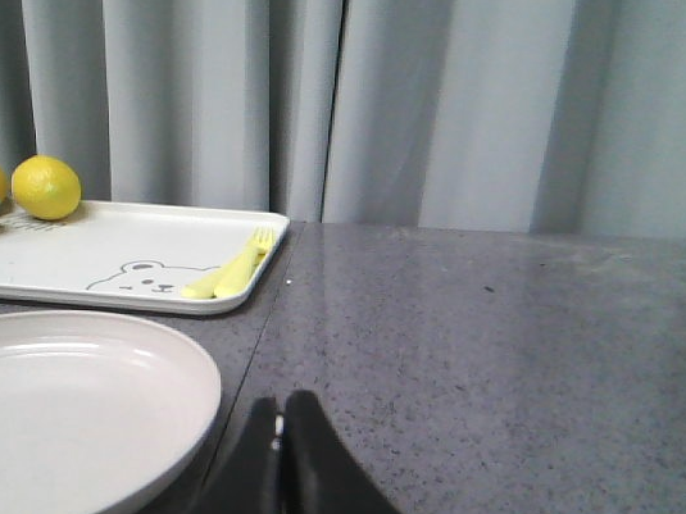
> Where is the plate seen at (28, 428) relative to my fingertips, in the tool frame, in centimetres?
12.6cm to the left, 11.0cm down, 16.3cm forward
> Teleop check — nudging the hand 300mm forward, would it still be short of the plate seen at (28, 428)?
no
